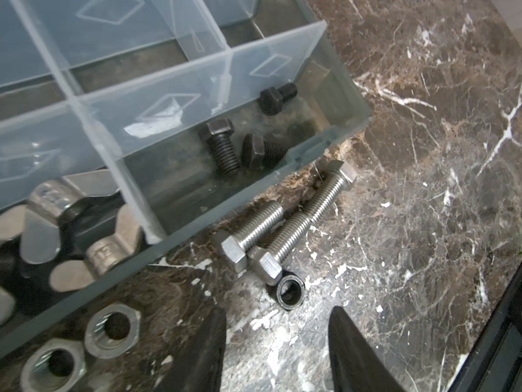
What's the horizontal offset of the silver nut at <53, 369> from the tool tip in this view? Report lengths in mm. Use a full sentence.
The left-right offset of the silver nut at <53, 369> with respect to the end effector is 111 mm left.
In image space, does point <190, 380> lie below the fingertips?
Yes.
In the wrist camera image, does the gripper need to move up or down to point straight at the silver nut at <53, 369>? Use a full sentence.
For pointing at the silver nut at <53, 369>, the required shift in the wrist image is down.
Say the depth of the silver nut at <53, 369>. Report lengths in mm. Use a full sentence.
The estimated depth of the silver nut at <53, 369> from the camera is 110 mm.
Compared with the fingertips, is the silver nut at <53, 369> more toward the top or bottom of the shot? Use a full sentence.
The silver nut at <53, 369> is nearer the bottom of the shot than the fingertips.
